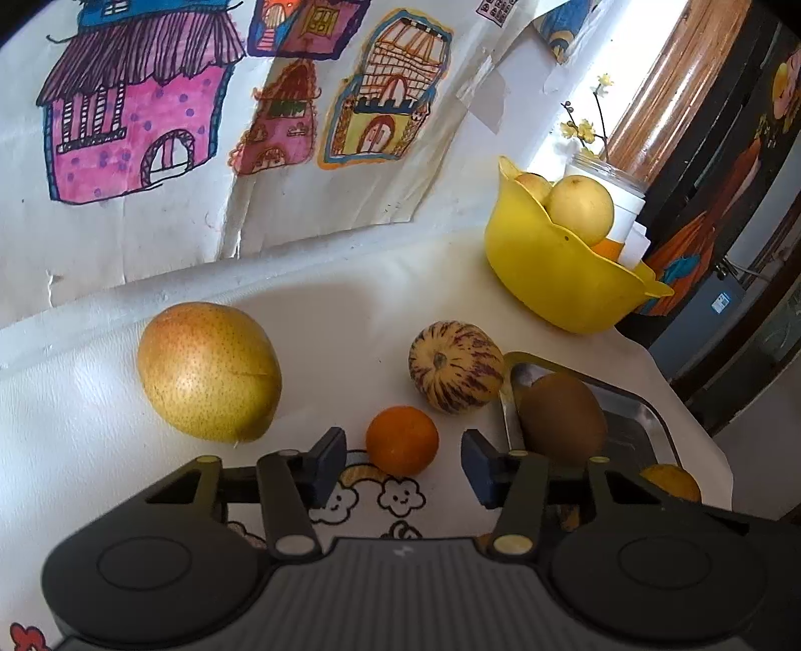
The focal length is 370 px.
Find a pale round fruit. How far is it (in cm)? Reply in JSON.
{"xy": [538, 186], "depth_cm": 29.5}
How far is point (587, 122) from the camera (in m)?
0.31
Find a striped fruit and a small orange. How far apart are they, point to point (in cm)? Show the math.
Striped fruit: at (454, 362), depth ≈ 18.4 cm
Small orange: at (401, 437), depth ≈ 15.8 cm
Gap across the image ≈ 4.1 cm
Depth gap = 18.4 − 15.8 = 2.6 cm
Distance = √(gap across the image² + depth gap²) = √(4.1² + 2.6²) = 4.9 cm
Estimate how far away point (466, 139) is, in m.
0.28
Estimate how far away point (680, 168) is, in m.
0.46
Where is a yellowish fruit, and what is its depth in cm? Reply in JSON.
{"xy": [210, 374], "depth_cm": 11.3}
